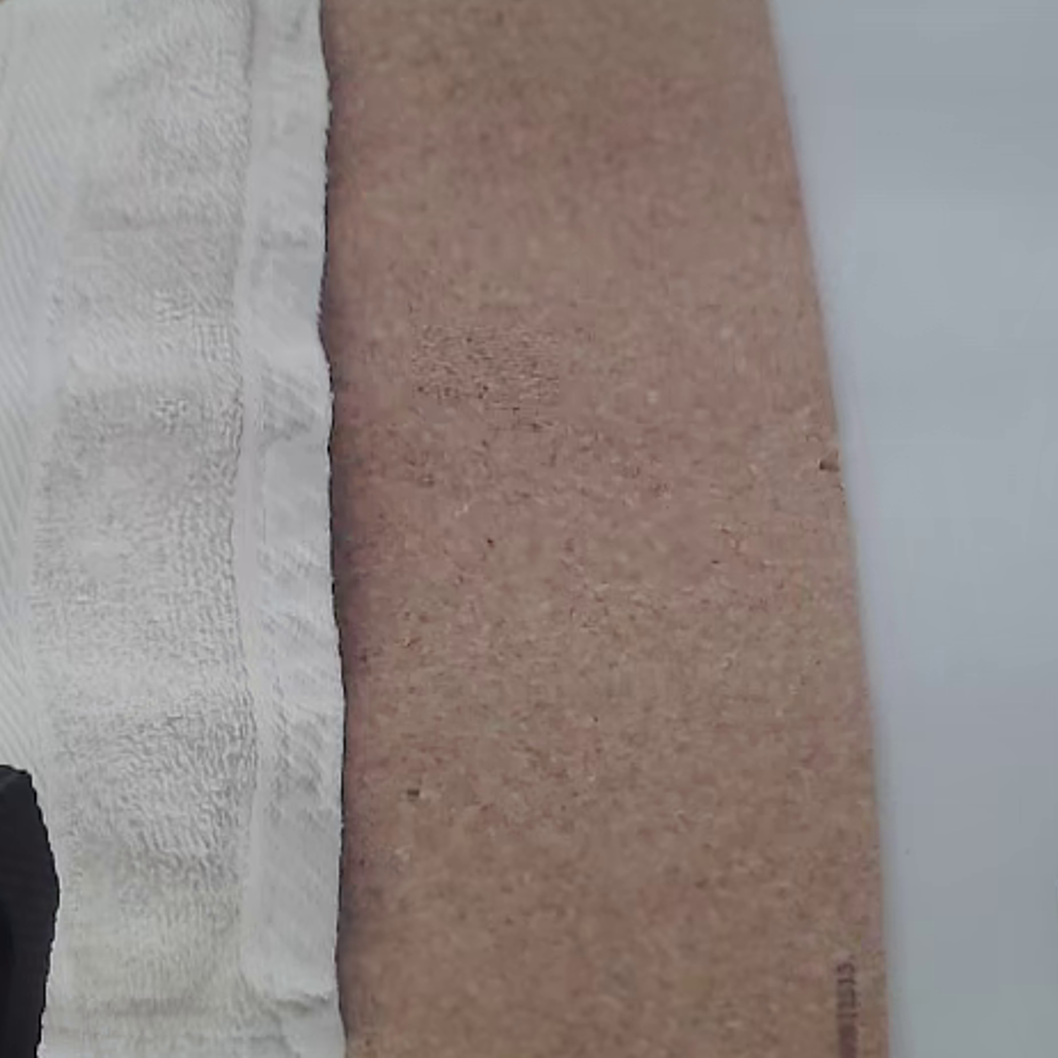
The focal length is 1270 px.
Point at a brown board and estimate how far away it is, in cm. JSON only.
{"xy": [612, 788], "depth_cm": 22.6}
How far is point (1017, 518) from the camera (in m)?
0.23
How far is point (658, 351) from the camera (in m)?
0.25
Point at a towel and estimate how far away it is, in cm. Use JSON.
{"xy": [79, 381], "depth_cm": 25.0}
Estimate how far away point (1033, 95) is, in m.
0.26
